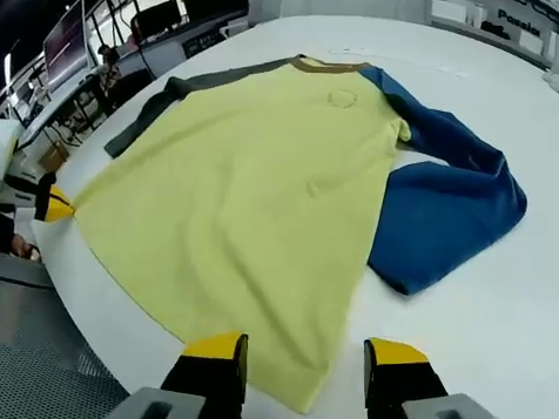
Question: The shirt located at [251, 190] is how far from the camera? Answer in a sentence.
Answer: The distance from the camera to the shirt located at [251, 190] is 20.1 cm.

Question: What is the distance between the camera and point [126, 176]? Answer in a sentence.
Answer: The z-distance from the camera to point [126, 176] is 26.8 cm.

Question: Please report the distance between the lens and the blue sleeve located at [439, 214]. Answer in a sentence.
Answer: The blue sleeve located at [439, 214] has a depth from the camera of 15.4 cm.

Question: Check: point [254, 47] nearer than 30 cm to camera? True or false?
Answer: false

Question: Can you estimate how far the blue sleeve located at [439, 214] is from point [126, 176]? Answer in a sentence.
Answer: Measured in 3D, the distance from point [126, 176] to the blue sleeve located at [439, 214] is 33.4 cm.

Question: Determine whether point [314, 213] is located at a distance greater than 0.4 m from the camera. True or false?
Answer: false

